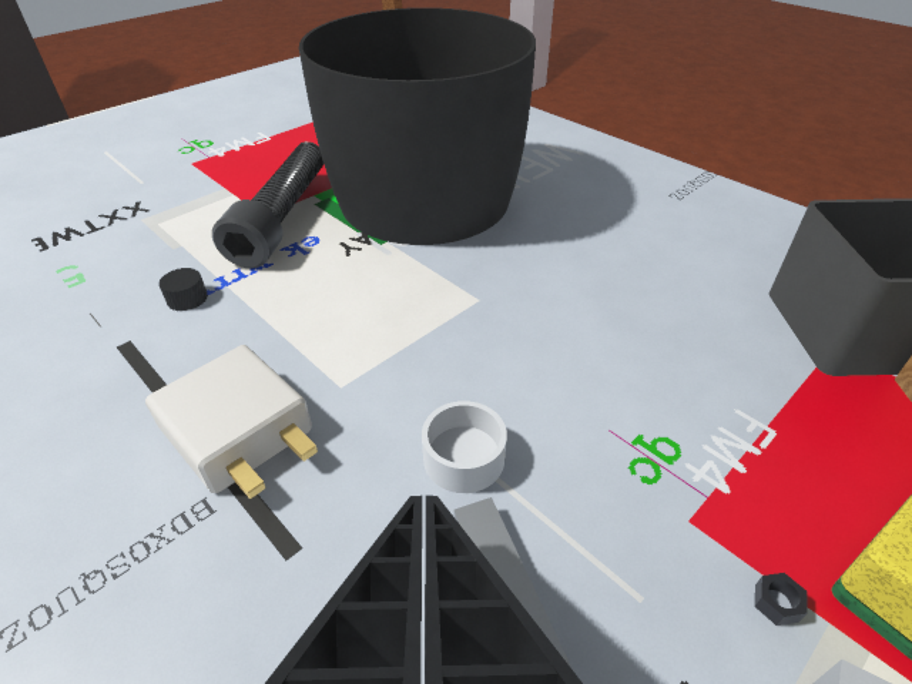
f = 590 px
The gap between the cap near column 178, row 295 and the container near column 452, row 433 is 14.4 cm.
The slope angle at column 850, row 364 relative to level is 90 deg.
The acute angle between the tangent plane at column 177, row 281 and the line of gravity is 90 deg.
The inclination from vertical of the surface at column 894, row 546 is 89 deg.
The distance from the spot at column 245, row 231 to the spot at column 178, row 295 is 4.5 cm.
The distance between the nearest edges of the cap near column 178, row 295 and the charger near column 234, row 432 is 6.1 cm.
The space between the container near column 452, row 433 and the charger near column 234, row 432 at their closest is 3.9 cm.
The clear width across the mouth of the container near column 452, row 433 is 2.7 cm.
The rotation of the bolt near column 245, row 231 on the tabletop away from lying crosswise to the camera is 80 deg.
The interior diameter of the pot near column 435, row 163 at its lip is 11.8 cm.
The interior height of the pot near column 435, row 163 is 9.0 cm.
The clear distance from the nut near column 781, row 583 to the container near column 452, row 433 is 9.0 cm.
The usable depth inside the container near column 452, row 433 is 1.3 cm.
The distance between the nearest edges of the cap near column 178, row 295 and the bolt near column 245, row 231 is 1.8 cm.
